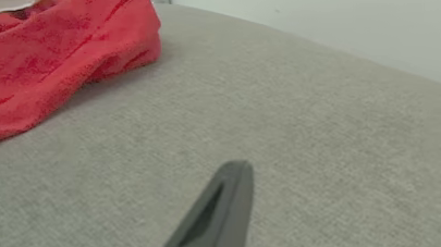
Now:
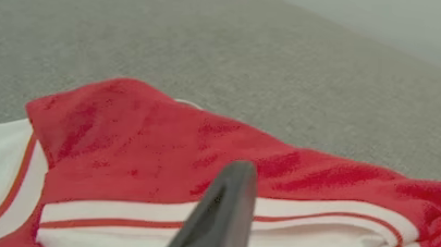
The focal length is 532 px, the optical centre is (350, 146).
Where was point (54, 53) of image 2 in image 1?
[202, 147]
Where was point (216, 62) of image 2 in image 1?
[387, 154]
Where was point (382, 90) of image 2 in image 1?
out of view
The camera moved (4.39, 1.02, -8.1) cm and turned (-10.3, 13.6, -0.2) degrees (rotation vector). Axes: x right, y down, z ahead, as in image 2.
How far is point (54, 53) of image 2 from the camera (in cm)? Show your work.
Match in image 1: (202, 147)
Lens distortion: small
Without the rotation = (202, 147) rotated by (10.3, -13.6, 0.2) degrees = (49, 44)
Parallax in y = 44 − 53 = -9 px, too small to triangulate
Estimated depth ≈ 34.5 cm
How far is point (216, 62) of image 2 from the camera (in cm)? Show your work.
Match in image 1: (387, 154)
Lens distortion: small
Without the rotation = (387, 154) rotated by (10.3, -13.6, 0.2) degrees = (259, 57)
Parallax in x = 259 − 216 = 43 px
Pixels from centre = 259 − 350 = -91 px
Depth = (focal length × move right − pixels from centre × move ahead) / parallax = (532 × 4.39 − (-91) × (-8.1)) / 43 = (2335.48 − 737.1) / 43 = 1598.38 / 43 = 37.2 cm
